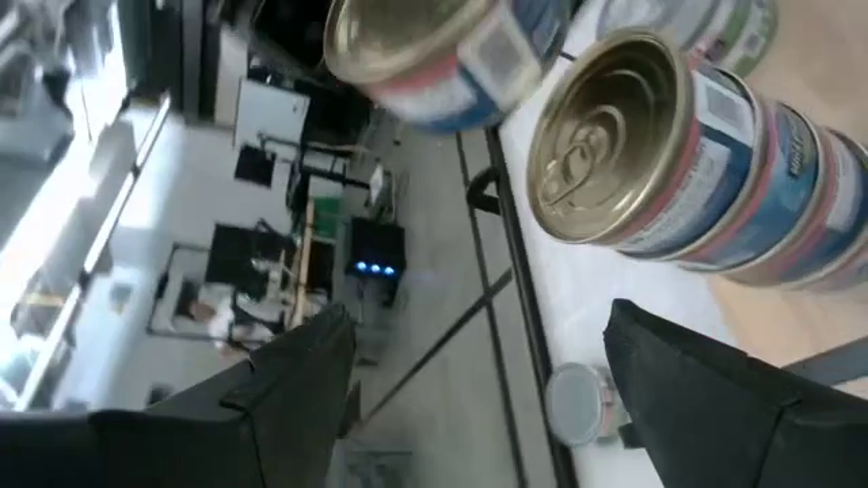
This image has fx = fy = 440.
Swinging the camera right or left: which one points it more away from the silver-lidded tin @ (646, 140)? Left.
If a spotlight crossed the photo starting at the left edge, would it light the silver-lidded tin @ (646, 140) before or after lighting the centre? After.
